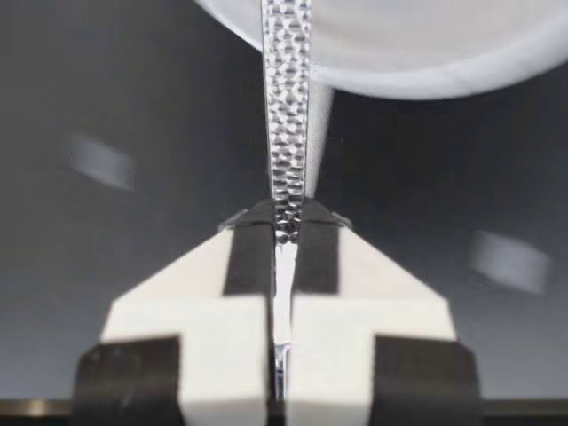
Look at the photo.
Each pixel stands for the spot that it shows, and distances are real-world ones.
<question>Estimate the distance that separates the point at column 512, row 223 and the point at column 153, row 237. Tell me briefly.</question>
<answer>They're about 19 centimetres apart.</answer>
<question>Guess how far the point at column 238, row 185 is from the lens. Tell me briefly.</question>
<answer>Roughly 30 centimetres.</answer>
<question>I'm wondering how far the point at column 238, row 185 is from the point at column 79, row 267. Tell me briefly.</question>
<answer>approx 11 centimetres</answer>
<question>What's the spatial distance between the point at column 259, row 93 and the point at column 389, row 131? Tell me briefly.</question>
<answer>7 centimetres or so.</answer>
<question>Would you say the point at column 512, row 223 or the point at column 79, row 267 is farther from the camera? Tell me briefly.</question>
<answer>That's the point at column 79, row 267.</answer>
